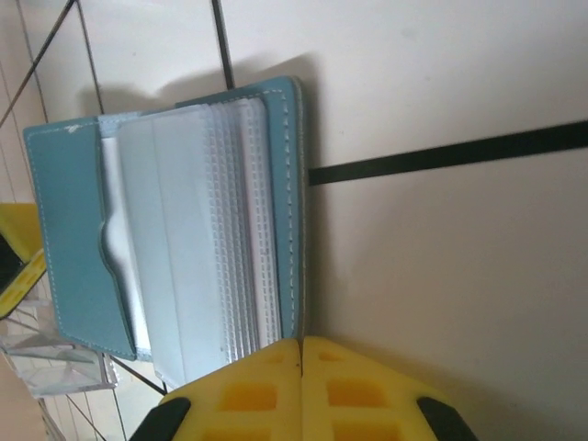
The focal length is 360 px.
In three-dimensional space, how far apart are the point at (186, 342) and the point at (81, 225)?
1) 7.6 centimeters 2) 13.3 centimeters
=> 1
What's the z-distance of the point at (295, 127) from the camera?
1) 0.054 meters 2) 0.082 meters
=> 2
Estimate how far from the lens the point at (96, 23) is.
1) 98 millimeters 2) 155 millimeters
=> 2
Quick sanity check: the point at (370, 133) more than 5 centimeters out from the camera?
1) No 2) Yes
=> 2
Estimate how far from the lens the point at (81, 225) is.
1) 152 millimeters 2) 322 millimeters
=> 1
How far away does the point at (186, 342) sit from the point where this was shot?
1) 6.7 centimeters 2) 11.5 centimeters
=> 2
